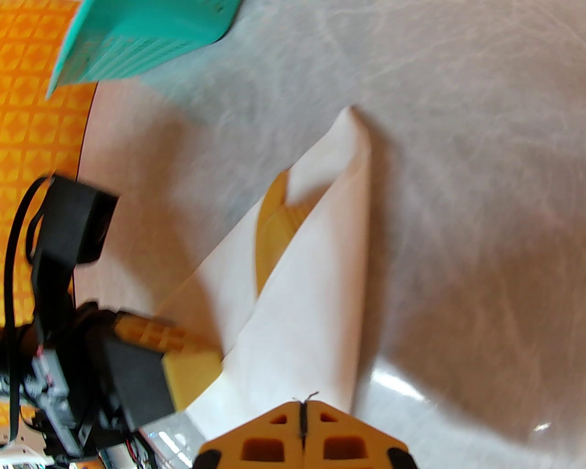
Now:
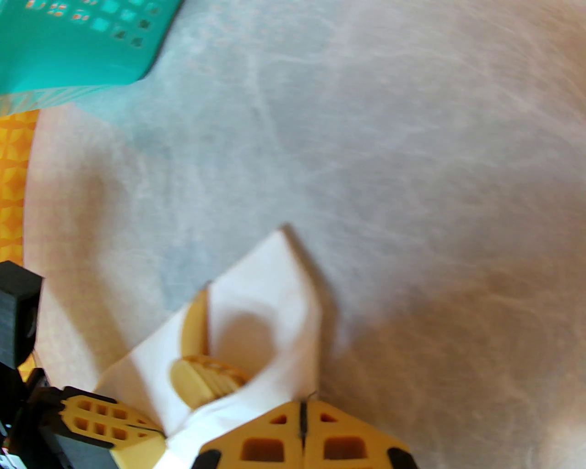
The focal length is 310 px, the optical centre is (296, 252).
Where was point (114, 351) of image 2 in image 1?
[178, 278]
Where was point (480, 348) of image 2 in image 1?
[517, 179]
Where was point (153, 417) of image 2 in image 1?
[212, 336]
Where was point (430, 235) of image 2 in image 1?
[461, 101]
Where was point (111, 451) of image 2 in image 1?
[163, 360]
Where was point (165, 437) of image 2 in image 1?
[222, 356]
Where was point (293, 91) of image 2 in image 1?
[354, 29]
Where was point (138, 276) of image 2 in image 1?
[216, 189]
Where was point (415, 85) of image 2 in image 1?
[436, 18]
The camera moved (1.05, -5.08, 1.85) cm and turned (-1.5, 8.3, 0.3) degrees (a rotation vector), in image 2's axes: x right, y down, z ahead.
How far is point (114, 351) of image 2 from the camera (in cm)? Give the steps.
In image 1: (178, 278)
Lens distortion: too large to triangulate
Depth by eye ≈ 16.3 cm
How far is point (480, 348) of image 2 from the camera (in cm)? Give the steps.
In image 1: (517, 179)
Lens distortion: too large to triangulate
Depth by eye ≈ 6.7 cm
